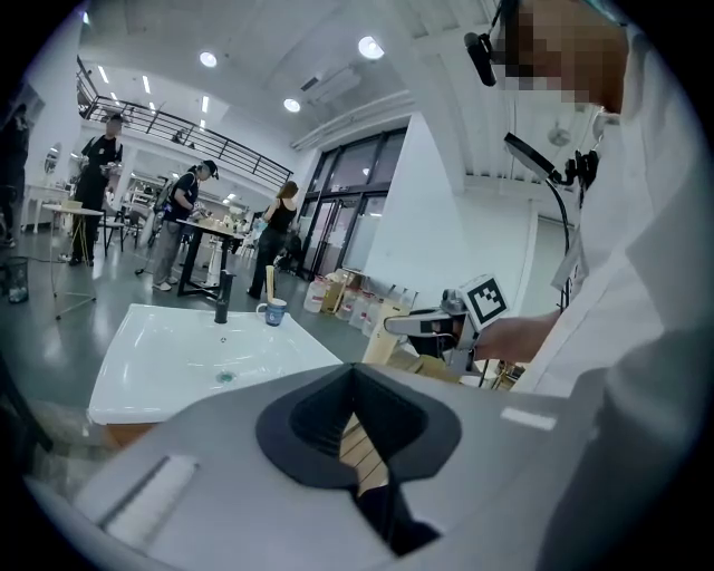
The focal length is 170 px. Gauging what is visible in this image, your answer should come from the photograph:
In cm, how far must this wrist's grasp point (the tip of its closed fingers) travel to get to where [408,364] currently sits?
209.2

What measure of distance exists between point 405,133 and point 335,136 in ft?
7.851

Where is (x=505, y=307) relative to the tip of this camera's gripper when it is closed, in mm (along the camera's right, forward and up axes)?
(215, 85, 18)

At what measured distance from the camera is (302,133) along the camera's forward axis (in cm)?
496.9

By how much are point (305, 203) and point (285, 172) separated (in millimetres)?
1840

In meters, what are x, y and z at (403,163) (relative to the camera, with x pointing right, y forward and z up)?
(0.987, 2.817, 2.344)

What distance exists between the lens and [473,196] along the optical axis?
6.602 ft

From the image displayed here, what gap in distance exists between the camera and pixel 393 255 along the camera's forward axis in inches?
108.91

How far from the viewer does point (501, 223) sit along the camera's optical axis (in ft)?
5.809

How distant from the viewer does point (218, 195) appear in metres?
5.509

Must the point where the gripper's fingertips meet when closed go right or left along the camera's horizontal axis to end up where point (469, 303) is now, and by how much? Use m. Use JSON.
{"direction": "right", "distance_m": 0.154}

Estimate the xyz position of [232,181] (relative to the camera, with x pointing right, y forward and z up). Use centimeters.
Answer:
(-395.8, 435.8, 336.5)

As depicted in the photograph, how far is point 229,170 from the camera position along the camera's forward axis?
407.9cm

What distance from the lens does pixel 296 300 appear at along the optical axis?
2.653 m

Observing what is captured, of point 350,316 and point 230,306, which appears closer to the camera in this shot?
point 230,306

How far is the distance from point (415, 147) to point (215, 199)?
24.670ft

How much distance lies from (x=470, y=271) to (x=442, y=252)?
1.579 feet

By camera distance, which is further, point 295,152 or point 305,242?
point 295,152

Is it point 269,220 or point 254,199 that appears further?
point 254,199

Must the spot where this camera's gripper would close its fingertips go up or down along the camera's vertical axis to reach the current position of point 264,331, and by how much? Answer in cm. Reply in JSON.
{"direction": "down", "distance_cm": 12.0}

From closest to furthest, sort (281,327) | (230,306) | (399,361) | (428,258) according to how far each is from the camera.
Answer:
(281,327) < (230,306) < (399,361) < (428,258)

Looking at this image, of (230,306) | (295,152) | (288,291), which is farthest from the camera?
(295,152)

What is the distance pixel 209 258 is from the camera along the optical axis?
98.90 inches

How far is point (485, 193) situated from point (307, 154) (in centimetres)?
623.6

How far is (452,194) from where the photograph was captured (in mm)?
2219

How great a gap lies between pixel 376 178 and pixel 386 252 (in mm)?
2186

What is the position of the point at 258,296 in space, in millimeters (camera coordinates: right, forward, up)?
(-1289, 2123, -179)
